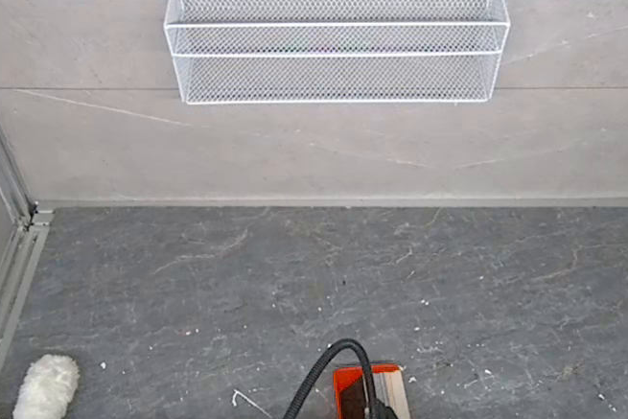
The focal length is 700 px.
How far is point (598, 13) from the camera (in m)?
0.995
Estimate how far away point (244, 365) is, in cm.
102.6
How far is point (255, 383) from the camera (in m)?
1.008
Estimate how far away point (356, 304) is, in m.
1.100
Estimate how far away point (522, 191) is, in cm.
125.8
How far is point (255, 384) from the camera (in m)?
1.008
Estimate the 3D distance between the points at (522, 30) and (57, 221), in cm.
82.8
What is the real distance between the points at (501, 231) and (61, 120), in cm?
75.7
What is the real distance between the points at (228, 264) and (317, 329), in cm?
19.8
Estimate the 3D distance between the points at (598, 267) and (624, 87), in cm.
28.9
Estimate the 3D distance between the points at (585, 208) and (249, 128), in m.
0.601
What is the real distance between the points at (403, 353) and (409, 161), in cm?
35.3
